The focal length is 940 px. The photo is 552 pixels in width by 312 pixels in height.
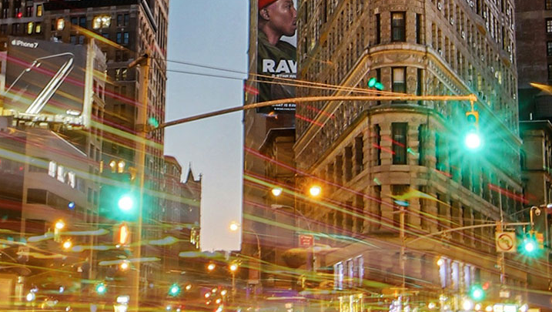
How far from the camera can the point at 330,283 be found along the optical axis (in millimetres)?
80488

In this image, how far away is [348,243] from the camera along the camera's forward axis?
75.3 metres

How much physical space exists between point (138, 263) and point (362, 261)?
54.9 metres

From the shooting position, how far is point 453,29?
77.5 m

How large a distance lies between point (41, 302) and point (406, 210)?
2693 centimetres

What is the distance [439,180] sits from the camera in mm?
68205

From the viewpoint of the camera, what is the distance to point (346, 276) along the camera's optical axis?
265 feet

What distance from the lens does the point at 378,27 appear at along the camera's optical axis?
70.1m

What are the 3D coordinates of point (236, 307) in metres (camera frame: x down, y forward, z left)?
(10.16, 63.91, 2.69)

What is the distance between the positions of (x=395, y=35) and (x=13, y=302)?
3326 centimetres

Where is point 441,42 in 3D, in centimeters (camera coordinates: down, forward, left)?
(-879, 7358, -1274)

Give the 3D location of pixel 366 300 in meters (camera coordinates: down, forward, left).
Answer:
(10.92, 73.34, -6.79)

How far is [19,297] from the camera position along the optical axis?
196 ft

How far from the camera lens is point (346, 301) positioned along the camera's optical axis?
73.9 metres

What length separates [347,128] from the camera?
253 feet
